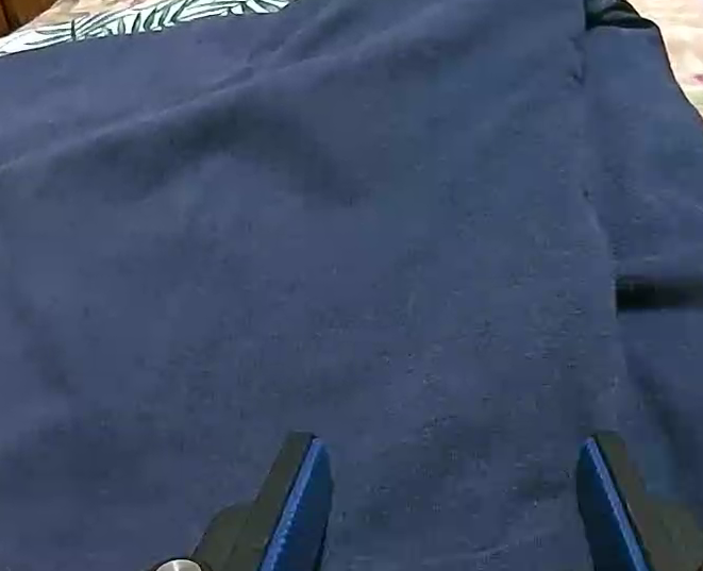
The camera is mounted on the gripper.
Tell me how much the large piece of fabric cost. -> The photo can't show what the fabric cost, so I can't tell.
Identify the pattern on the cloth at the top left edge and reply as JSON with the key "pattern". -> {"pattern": "leaves"}
From where the camera sits, does the point at (202, 239) lie nearer than pixel (123, 425)? -> no
what is distance of pixel (541, 124) to the camera
(in cm) -> 19.3
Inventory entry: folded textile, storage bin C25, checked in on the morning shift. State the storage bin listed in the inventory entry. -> Bin C25
Would you say pixel (296, 322) sits under 38 cm away from the camera? -> yes
Tell me the distance between pixel (585, 202) and pixel (280, 203). (in cm) -> 8.6
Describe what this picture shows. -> A large piece of dark blue fabric lies spread out beneath the two jaws of a gripper, with patterned cloth peeking out at the top edges.
